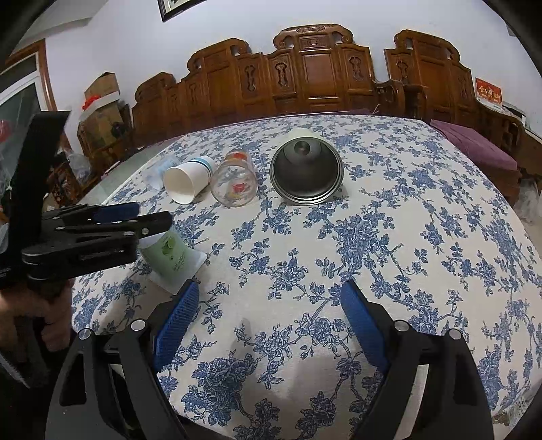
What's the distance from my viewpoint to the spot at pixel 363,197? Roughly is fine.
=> 26 centimetres
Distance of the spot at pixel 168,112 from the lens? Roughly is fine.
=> 146 centimetres
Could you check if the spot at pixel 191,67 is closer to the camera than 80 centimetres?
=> nope
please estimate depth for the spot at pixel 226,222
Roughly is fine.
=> 28 centimetres
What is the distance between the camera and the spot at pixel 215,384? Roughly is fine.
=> 13 centimetres
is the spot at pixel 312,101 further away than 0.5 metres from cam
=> yep
